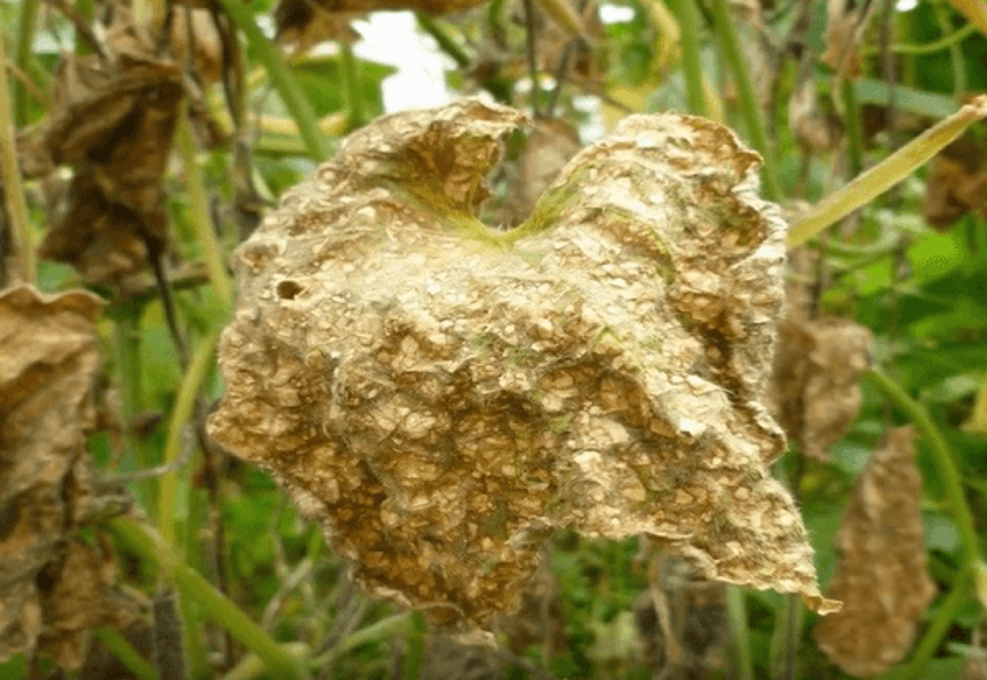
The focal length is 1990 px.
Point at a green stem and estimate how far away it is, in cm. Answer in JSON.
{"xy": [175, 433], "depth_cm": 50.3}
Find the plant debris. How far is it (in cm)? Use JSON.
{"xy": [520, 361], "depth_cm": 34.3}
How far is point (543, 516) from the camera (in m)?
0.35
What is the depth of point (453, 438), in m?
0.35
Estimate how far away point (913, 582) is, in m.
0.52
